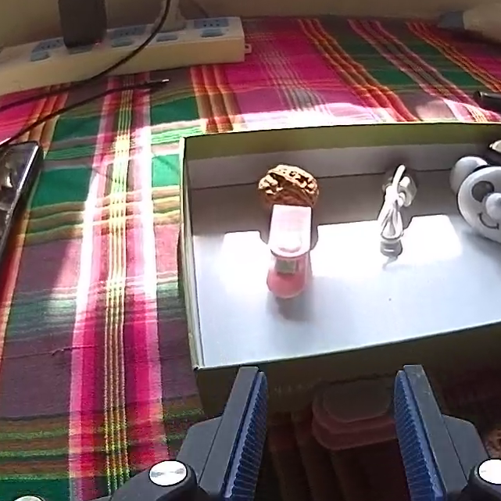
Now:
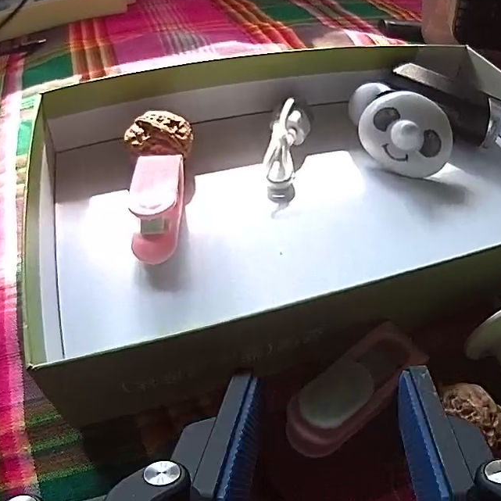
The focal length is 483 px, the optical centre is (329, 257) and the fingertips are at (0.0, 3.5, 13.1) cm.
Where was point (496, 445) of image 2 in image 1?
out of view
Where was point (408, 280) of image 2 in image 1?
[494, 330]
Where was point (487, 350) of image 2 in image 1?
out of view
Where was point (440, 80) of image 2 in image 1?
out of view
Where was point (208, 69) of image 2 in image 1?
[331, 132]
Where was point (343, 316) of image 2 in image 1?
[441, 355]
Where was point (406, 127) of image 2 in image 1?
[499, 200]
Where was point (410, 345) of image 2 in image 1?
[494, 384]
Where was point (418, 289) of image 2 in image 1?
out of view
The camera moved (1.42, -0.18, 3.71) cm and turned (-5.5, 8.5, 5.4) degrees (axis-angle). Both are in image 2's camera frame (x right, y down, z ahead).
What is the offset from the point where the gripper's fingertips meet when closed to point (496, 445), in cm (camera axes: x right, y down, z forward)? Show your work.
Match in image 1: out of view, so can't triangulate
Depth ≈ 12.4 cm
Right of the camera ≈ 4.8 cm
Down from the camera ≈ 5.3 cm
Offset = (right, down, depth) - fingertips = (4.8, 5.3, 12.4) - (0.0, 3.5, 13.1) = (4.8, 1.8, -0.7) cm
Between the fingers? maybe
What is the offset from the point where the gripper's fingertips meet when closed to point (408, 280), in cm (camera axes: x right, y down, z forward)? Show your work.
Match in image 1: (494, 330)
Lens distortion: too large to triangulate
Depth ≈ 13.8 cm
Right of the camera = (x - centre x) × depth / focal length = (408 - 329) × 13.8 / 483 = 2.3 cm
Down from the camera = (y - centre y) × depth / focal length = (280 - 257) × 13.8 / 483 = 0.7 cm
Offset = (right, down, depth) - fingertips = (2.3, 0.7, 13.8) - (0.0, 3.5, 13.1) = (2.3, -2.8, 0.7) cm
Between the fingers? no
